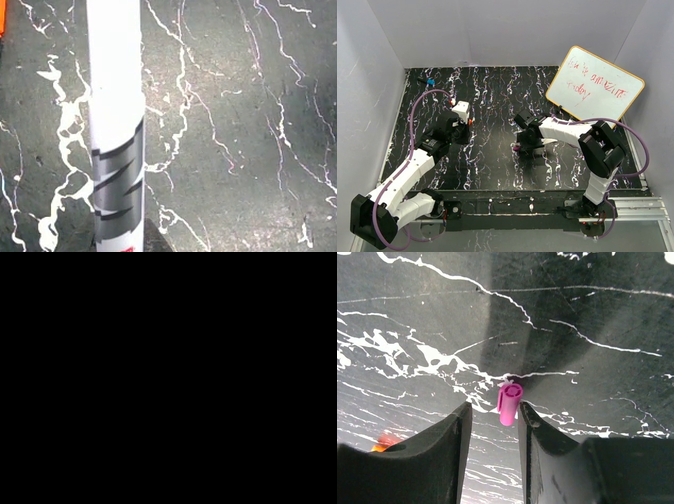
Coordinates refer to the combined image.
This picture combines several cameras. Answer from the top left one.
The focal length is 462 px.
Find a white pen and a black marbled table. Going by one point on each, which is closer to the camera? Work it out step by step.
White pen: at (116, 113), depth: about 8.1 cm
Black marbled table: at (281, 209), depth: about 28.7 cm
Depths: 8.1 < 28.7
Answer: white pen
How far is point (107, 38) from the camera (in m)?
0.074
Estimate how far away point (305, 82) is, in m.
0.289
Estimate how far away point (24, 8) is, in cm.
27.2
